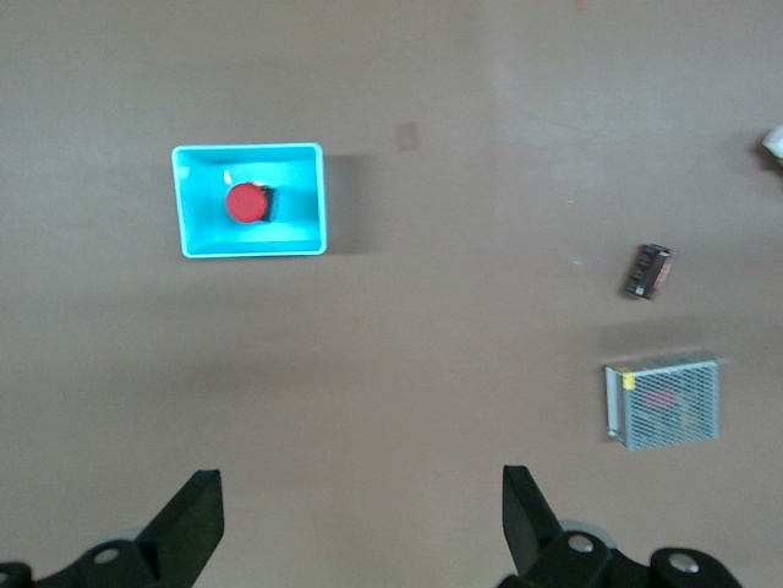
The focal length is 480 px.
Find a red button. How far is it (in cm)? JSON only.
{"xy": [246, 201], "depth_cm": 46.3}
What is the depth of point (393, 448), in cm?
60.2
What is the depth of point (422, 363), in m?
0.580
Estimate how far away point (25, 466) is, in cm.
59.6
